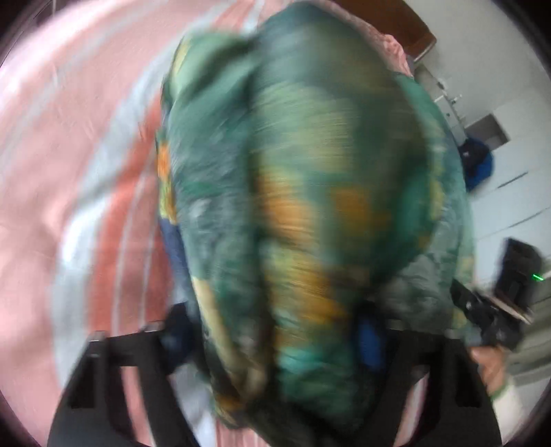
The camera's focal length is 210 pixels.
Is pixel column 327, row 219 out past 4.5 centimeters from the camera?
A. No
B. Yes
B
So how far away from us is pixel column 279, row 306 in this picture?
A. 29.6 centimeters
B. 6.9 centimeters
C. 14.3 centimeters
B
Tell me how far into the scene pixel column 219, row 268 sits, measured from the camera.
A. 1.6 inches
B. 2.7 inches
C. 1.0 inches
B
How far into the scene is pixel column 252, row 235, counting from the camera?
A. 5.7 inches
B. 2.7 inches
B
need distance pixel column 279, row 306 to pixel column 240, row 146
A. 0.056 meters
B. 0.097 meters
A
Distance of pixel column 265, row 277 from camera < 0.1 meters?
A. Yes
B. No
A
